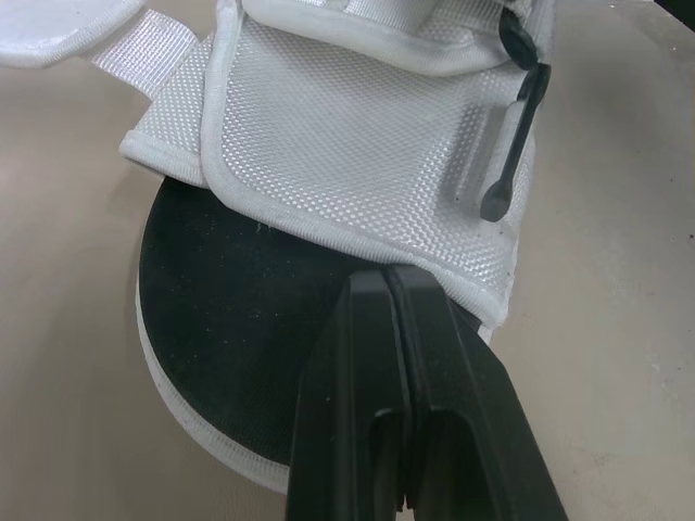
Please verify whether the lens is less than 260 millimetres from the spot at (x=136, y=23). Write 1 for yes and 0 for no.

1

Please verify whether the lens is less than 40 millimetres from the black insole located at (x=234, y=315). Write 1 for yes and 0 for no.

0

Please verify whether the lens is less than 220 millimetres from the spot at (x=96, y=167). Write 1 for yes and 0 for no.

1

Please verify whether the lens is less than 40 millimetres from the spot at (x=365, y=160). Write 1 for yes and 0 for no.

0

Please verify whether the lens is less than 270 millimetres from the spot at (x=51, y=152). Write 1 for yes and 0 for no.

1

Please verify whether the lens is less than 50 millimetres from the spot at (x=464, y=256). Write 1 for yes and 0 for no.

0

